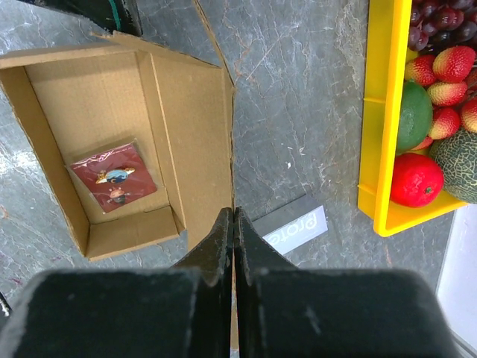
[request] Does the small red packet located at <115, 174> measure wider than 10 cm across? (Y/N)
[reply] N
[request] Measure the straight-line distance from the box located at <390, 15> to the small red packet located at <115, 174>. [centimeters]
[reply] 32.9 cm
[request] Quick one: depth of the small red packet located at <115, 174> (centimeters)?
[reply] 28.7 cm
[request] How far away from the viewer does the box located at <390, 15> sit (centimeters)?
[reply] 30.4 cm
